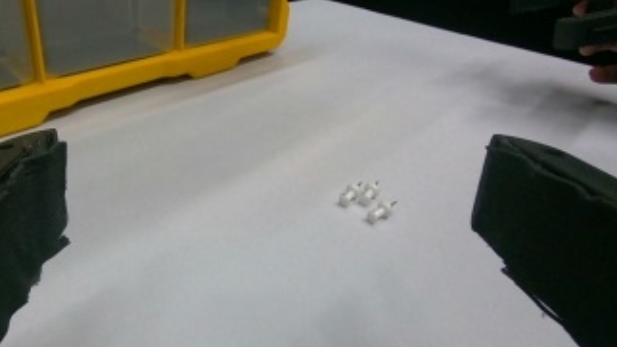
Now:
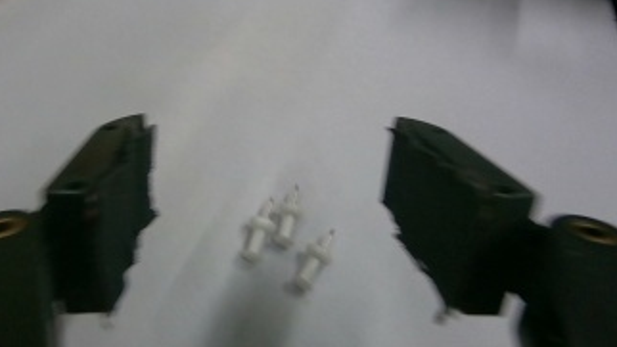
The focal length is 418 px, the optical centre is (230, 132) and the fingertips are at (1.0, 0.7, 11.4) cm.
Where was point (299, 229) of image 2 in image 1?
[377, 197]
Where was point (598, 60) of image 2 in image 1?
out of view
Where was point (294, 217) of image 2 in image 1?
[373, 190]
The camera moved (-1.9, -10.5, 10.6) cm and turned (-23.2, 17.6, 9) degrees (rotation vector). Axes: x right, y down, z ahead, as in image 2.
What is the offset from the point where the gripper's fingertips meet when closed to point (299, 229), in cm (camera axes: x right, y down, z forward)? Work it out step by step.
In image 1: (377, 197)
Lens distortion: small
Corrected for the turn = (377, 197) rotated by (23.2, -17.6, -9) degrees = (239, 12)
Parallax in y = 12 - 229 = -217 px
Pixels from centre = 12 - 132 = -120 px
Depth = (focal length * move down - pixels from centre * move ahead) / parallax = (418 * (-10.5) - (-120) * 10.6) / (-217) = (-4389 - (-1272)) / (-217) = -3117 / (-217) = 14.4 cm
Right of the camera = (x - centre x) * depth / focal length = (299 - 230) * 14.4 / 418 = 2.4 cm
Down from the camera = (y - centre y) * depth / focal length = (229 - 132) * 14.4 / 418 = 3.3 cm
Offset = (right, down, depth) - fingertips = (2.4, 3.3, 14.4) - (1.0, 0.7, 11.4) = (1.4, 2.6, 3.0) cm
Between the fingers? no
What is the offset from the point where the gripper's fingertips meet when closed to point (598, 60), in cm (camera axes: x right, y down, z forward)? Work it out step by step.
In image 1: out of view, so can't triangulate
Estimated depth ≈ 24.5 cm
Right of the camera ≈ 21.9 cm
Down from the camera ≈ -4.3 cm
Offset = (right, down, depth) - fingertips = (21.9, -4.3, 24.5) - (1.0, 0.7, 11.4) = (20.9, -5.0, 13.1) cm
Between the fingers? no
